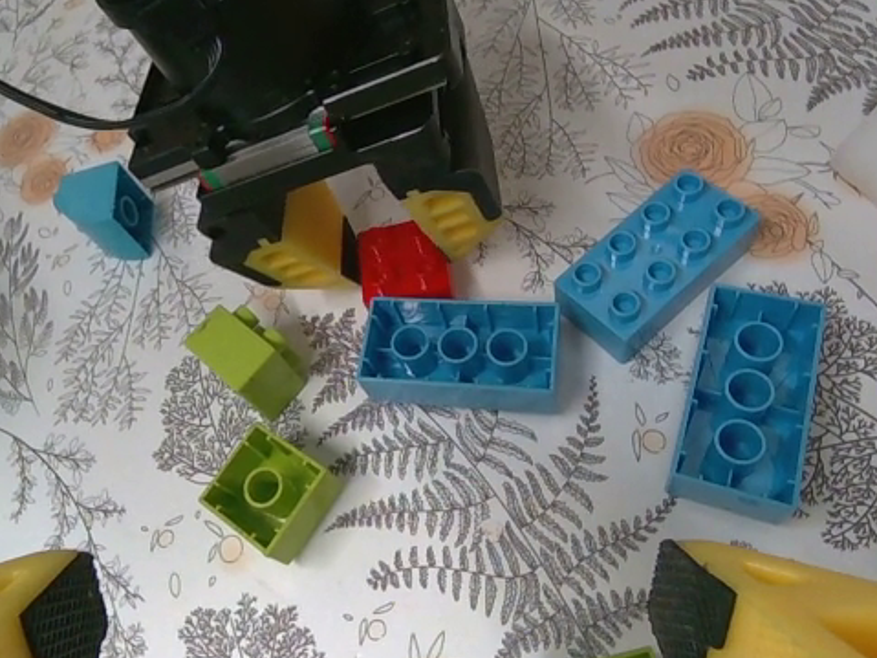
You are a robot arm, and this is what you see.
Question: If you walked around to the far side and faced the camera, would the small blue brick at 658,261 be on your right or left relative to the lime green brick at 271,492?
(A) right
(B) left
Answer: (B) left

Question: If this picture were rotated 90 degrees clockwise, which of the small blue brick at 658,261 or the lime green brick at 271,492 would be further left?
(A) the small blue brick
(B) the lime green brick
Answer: (B) the lime green brick

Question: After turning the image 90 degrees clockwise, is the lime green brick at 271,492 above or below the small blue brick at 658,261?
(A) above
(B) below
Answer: (A) above

